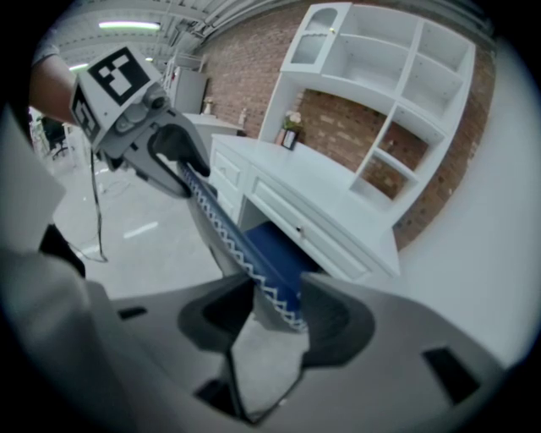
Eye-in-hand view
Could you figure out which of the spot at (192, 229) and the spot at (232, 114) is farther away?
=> The spot at (232, 114).
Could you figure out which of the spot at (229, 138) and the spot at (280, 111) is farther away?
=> The spot at (280, 111).
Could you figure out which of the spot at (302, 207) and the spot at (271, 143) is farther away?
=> The spot at (271, 143).
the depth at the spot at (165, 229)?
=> About 84.1 cm.
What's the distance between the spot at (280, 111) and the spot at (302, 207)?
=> About 86.0 cm.
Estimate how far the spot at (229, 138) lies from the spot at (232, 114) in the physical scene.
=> About 118.9 cm.
